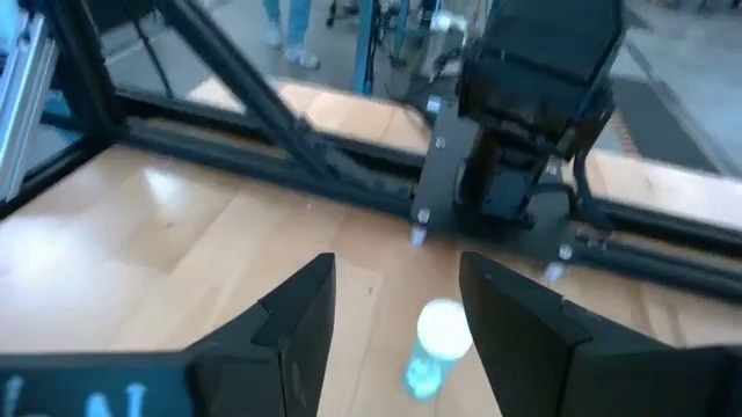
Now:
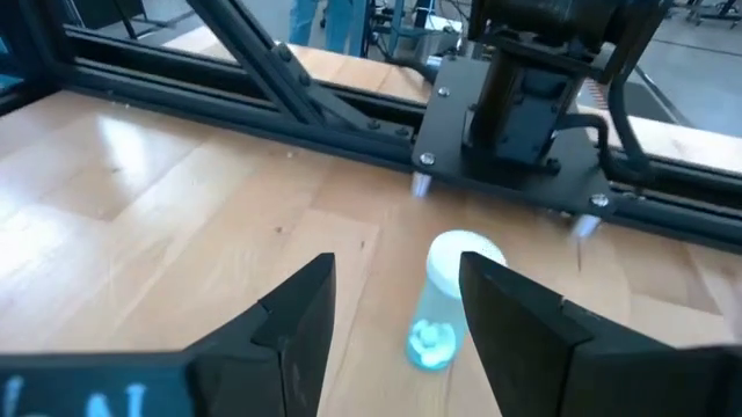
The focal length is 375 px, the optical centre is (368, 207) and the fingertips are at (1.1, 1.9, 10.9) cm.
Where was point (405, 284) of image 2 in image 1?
[404, 326]
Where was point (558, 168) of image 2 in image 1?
[533, 222]
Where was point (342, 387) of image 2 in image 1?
[355, 412]
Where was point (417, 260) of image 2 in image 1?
[414, 304]
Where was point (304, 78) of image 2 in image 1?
[320, 145]
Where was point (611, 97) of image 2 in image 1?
[576, 169]
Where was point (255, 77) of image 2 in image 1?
[279, 140]
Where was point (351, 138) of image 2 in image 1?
[360, 194]
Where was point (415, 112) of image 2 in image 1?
[415, 165]
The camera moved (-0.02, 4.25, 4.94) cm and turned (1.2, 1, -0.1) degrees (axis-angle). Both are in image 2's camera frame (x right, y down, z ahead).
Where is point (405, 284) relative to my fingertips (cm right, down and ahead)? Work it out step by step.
Match in image 1: (404, 326)
Lens distortion: small
With the camera's turn undone = (404, 326) rotated by (-1.2, -1, 0.1) degrees = (397, 335)
Disparity in y = 335 - 284 = 51 px
Pixels from centre = 335 - 207 = 128 px
Depth = (focal length × move down - pixels from centre × move ahead) / disparity = (375 × 4.25 - 128 × 4.94) / 51 = (1593.75 - 632.32) / 51 = 961.43 / 51 = 18.9 cm
Right of the camera = (x - centre x) × depth / focal length = (405 - 368) × 18.9 / 375 = 1.9 cm
Down from the camera = (y - centre y) × depth / focal length = (284 - 207) × 18.9 / 375 = 3.9 cm
From the fingertips = (right, down, depth) - fingertips = (1.9, 3.9, 18.9) - (1.1, 1.9, 10.9) = (0.8, 2.0, 8.0) cm
Would the fingertips close on that exact spot? no
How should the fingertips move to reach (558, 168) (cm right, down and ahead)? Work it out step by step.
Match in image 1: (533, 222)
Lens distortion: small
With the camera's turn undone = (533, 222) rotated by (-1.2, -1, 0.1) degrees = (525, 230)
Disparity in y = 230 - 168 = 62 px
Pixels from centre = 230 - 207 = 23 px
Depth = (focal length × move down - pixels from centre × move ahead) / disparity = (375 × 4.25 - 23 × 4.94) / 62 = (1593.75 - 113.62) / 62 = 1480.13 / 62 = 23.9 cm
Right of the camera = (x - centre x) × depth / focal length = (558 - 368) × 23.9 / 375 = 12.1 cm
Down from the camera = (y - centre y) × depth / focal length = (168 - 207) × 23.9 / 375 = -2.5 cm
From the fingertips = (right, down, depth) - fingertips = (12.1, -2.5, 23.9) - (1.1, 1.9, 10.9) = (11.0, -4.4, 13.0) cm
Would the fingertips close on that exact spot? no
